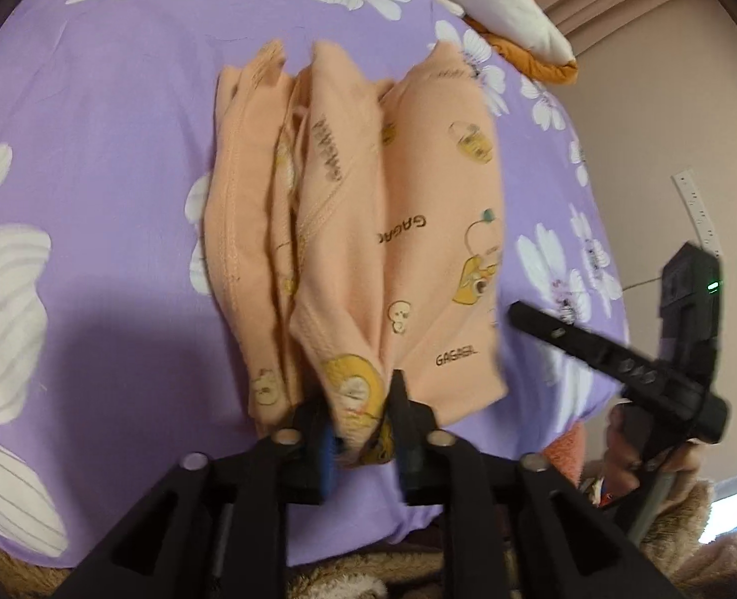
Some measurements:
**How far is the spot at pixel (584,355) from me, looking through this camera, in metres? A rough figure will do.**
approximately 0.13m

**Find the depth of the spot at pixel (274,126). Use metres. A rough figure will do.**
approximately 0.14m

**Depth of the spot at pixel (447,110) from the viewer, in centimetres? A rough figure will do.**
approximately 14cm

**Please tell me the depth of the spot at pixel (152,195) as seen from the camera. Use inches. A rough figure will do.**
approximately 4in

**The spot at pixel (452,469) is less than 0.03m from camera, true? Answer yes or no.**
no

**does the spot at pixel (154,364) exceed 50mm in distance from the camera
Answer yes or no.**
yes

